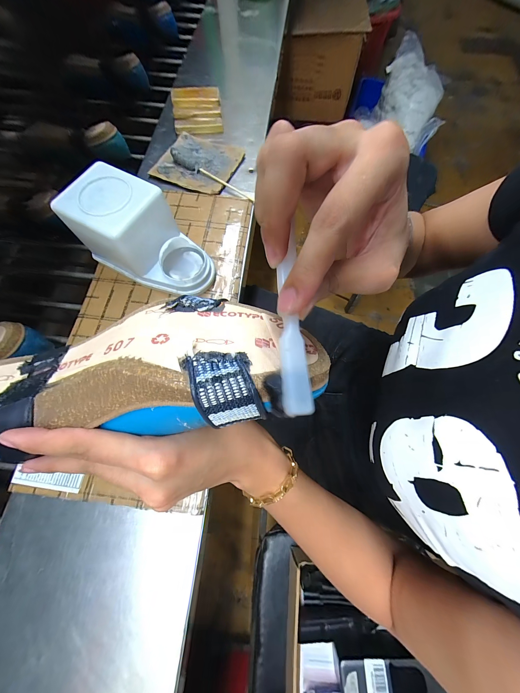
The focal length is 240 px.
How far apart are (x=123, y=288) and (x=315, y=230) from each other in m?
0.361

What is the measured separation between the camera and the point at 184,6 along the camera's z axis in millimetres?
761

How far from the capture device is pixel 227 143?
0.491m

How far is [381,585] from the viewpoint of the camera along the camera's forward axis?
0.205 meters

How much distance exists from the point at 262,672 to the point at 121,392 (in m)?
0.588

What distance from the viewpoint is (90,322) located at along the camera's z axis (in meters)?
0.355

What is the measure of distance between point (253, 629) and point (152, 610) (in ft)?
0.949

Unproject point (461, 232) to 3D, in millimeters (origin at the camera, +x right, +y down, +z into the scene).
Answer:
(219, -124, 259)

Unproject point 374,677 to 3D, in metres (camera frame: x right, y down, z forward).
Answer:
(0.172, 0.497, 0.357)

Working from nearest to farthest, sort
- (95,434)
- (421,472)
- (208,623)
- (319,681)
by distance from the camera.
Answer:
(95,434) < (421,472) < (319,681) < (208,623)

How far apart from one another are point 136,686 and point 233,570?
0.851 m

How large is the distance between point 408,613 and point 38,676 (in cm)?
36.4

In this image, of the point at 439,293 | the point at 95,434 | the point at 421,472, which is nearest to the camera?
the point at 95,434

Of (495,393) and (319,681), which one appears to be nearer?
(495,393)

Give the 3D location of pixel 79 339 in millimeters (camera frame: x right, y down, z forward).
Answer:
(-263, -10, 345)

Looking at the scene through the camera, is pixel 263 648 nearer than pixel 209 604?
Yes

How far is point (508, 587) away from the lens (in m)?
0.114

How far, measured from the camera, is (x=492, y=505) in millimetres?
123

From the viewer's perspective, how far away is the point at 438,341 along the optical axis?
0.191 metres

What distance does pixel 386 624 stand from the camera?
211 millimetres

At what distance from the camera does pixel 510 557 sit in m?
0.112

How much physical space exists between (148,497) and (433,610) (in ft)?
0.659

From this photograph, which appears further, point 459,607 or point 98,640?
point 98,640
